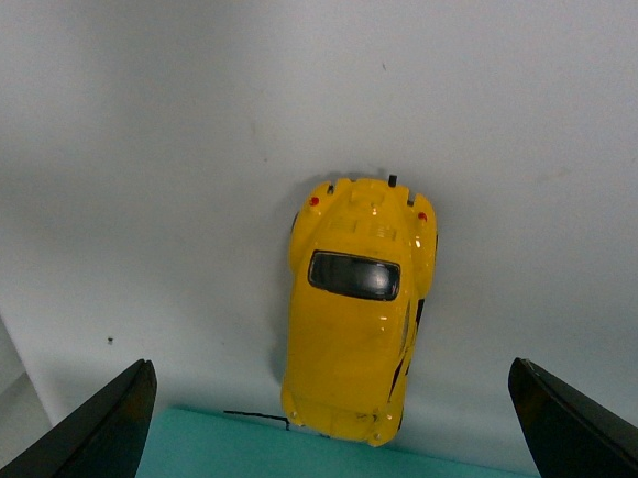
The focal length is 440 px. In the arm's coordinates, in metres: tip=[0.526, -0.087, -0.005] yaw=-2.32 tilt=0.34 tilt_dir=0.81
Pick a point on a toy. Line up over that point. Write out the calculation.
Toy: at (362, 309)
Where the gripper would land: (354, 290)
Offset right in the picture ≈ 0.003 m
Offset up in the picture ≈ -0.005 m
Picture right, in the arm's axes = (cos(yaw), sin(yaw)) = (cos(-2.32), sin(-2.32)) = (-0.681, -0.732)
Picture up, in the arm's axes = (-sin(yaw), cos(yaw)) = (0.732, -0.681)
Move = offset right × picture right + offset up × picture up = 0.003 × (-0.681, -0.732) + (-0.005) × (0.732, -0.681) = (-0.006, 0.001) m
New position = tip + move = (0.526, -0.087) + (-0.006, 0.001) = (0.520, -0.086) m
Distance to move = √((-0.006)² + 0.001²) = 0.006 m
Lined up to begin with (within 0.02 m)? 0.006 < 0.02, so yes
